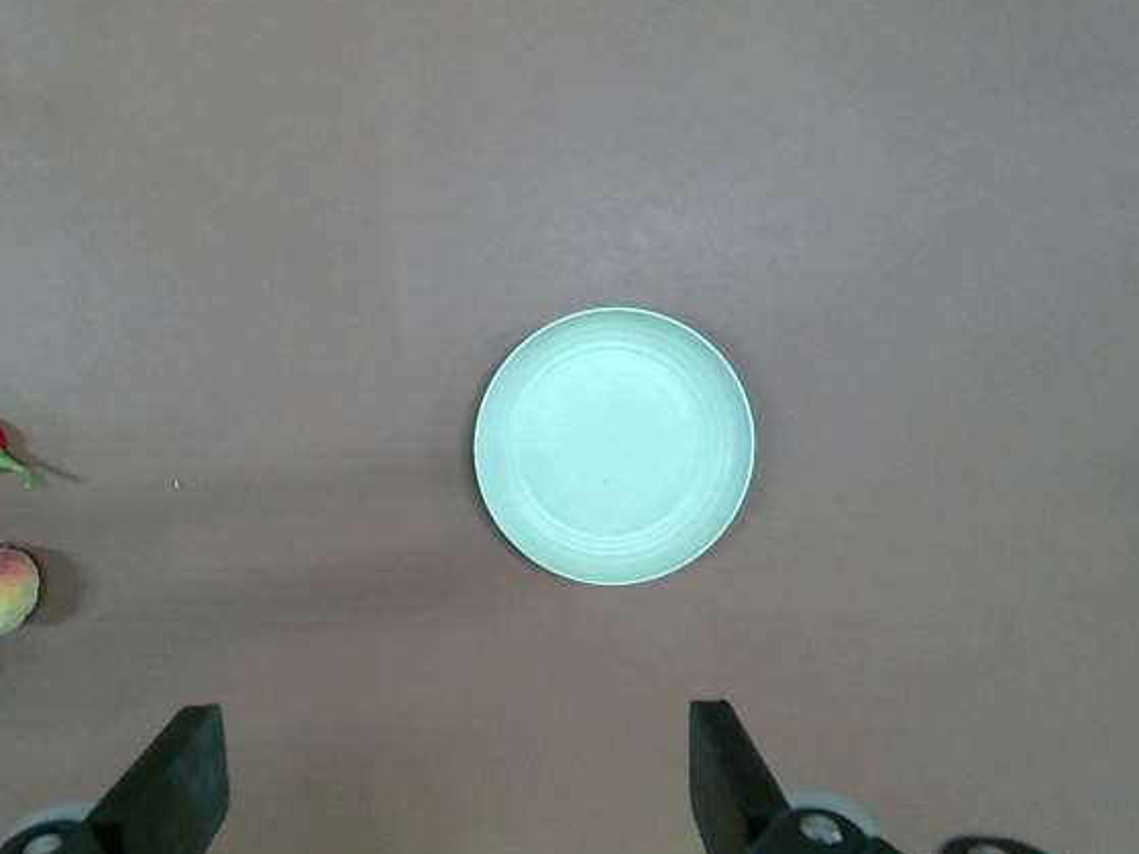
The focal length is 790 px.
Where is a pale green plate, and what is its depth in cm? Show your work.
Location: (616, 424)
Opposite edges: (475, 446), (752, 446)
Span in the image = 752 - 475 = 277 px
Physical span ~ 22.1 cm
Distance = focal length * physical span / span in the image = 790 * 22.1 / 277 = 63.0 cm
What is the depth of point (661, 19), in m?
0.61
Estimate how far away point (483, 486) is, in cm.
63.4
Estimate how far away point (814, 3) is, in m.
0.61
